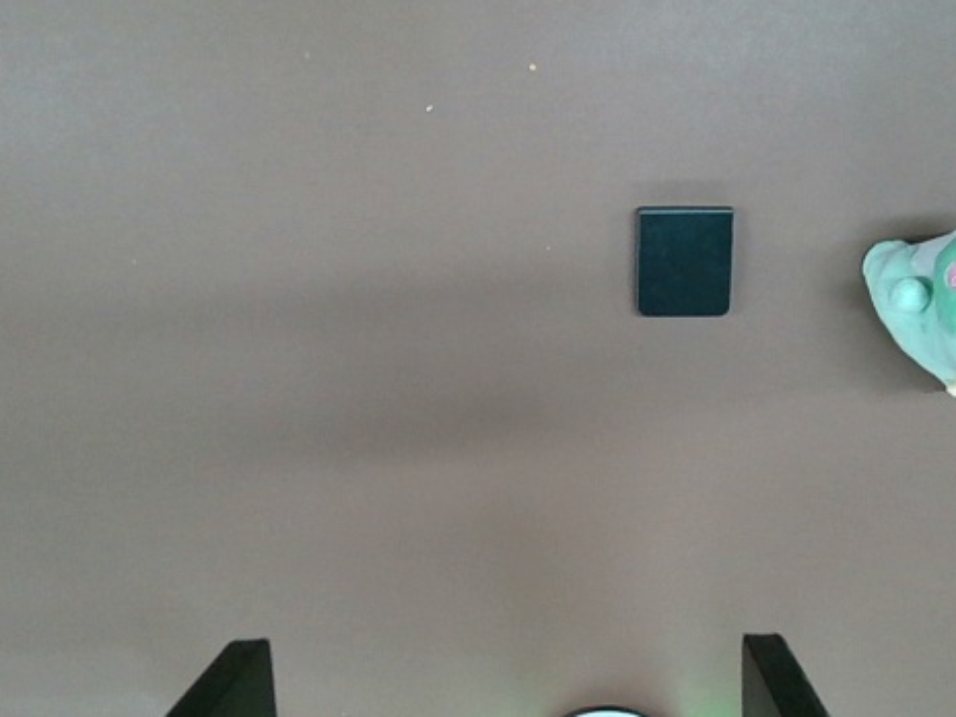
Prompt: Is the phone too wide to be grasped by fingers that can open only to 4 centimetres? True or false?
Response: True

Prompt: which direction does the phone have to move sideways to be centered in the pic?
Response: left

